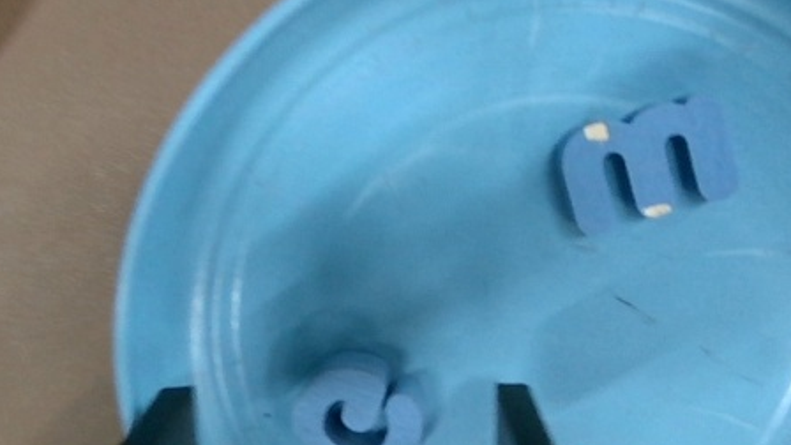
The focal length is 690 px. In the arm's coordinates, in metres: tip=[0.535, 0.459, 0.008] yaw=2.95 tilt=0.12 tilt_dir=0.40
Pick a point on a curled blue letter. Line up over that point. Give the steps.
Curled blue letter: pixel (359, 412)
Going straight down, the gripper lands at: (344, 407)
Error right in the image: about 0.003 m
Error up in the image: about -0.001 m
Image right, in the arm's axes = (cos(yaw), sin(yaw)) = (cos(2.95), sin(2.95)) = (-0.982, 0.190)
Image up, in the arm's axes = (-sin(yaw), cos(yaw)) = (-0.190, -0.982)
Move = error right * image right + error up * image up = 0.003 * (-0.982, 0.190) + (-0.001) * (-0.190, -0.982) = (-0.003, 0.002) m
Goal = tip + move = (0.535, 0.459) + (-0.003, 0.002) = (0.532, 0.461) m
Distance to move = sqrt((-0.003)^2 + 0.002^2) = 0.004 m
Lined up before moving (within 0.02 m)? 0.004 < 0.02, so yes
